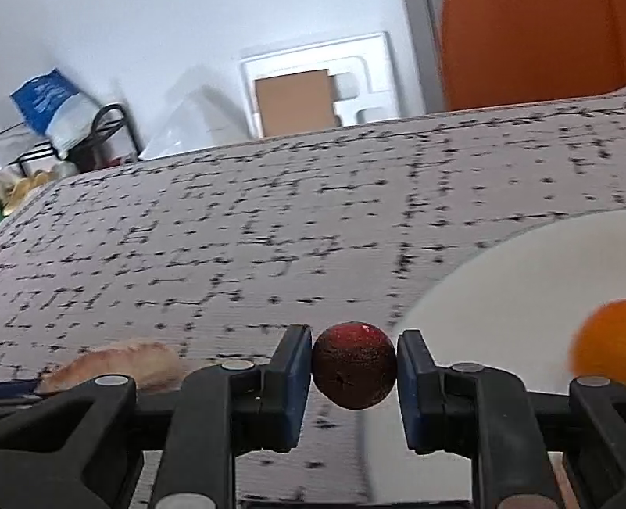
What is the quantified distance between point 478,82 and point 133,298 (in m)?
0.45

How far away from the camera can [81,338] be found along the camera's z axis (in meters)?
0.33

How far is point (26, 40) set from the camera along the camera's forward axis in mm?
1872

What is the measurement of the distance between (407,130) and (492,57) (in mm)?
221

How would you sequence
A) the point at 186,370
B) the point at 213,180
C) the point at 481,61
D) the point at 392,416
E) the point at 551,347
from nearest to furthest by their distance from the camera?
1. the point at 392,416
2. the point at 551,347
3. the point at 186,370
4. the point at 213,180
5. the point at 481,61

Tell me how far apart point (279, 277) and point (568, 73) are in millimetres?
494

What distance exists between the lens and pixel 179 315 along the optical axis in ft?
1.07

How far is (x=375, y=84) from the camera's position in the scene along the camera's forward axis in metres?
1.68

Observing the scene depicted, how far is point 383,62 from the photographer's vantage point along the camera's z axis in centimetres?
164.0

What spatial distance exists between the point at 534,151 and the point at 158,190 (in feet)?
1.03

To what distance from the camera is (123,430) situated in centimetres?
8.4

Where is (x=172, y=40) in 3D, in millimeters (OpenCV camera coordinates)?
(-467, -684, 1768)

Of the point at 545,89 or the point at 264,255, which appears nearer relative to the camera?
the point at 264,255

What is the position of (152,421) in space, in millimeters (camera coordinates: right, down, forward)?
(-26, 27, 88)

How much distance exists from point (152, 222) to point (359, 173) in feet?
0.54

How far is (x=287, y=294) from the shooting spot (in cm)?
32.0

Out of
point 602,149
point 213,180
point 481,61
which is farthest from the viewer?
point 481,61

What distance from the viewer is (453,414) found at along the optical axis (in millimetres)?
92

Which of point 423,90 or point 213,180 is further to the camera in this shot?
point 423,90

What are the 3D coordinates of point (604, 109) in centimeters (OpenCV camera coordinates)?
(22.9, -11.2, 40.8)

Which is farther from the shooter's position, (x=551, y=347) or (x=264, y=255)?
(x=264, y=255)

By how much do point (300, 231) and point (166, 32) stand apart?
1.62m

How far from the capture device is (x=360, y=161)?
0.44 m
